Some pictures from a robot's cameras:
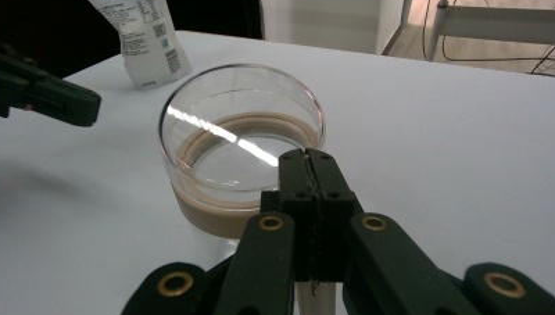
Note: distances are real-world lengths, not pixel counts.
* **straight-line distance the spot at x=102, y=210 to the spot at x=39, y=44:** 98.3 cm
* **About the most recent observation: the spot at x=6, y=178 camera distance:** 30.4 cm
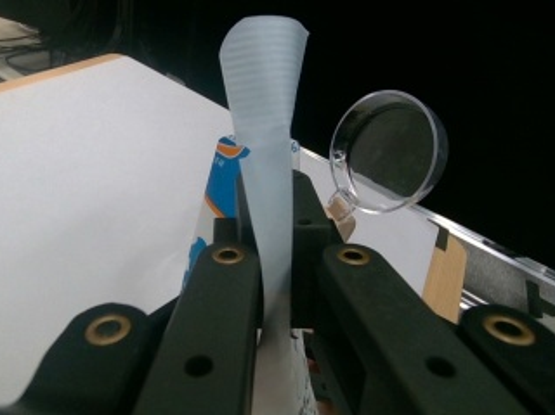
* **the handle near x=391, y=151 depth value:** 26.1 cm
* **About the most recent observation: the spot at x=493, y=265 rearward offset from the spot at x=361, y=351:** 143.9 cm
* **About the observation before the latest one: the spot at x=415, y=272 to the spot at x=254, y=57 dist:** 48.1 cm
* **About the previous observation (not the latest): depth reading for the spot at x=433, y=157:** 27.7 cm
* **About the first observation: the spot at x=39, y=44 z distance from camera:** 93.7 cm
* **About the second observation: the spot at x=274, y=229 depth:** 8.5 cm
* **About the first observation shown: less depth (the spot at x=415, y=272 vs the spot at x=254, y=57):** The spot at x=415, y=272
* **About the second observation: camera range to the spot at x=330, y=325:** 7.8 cm
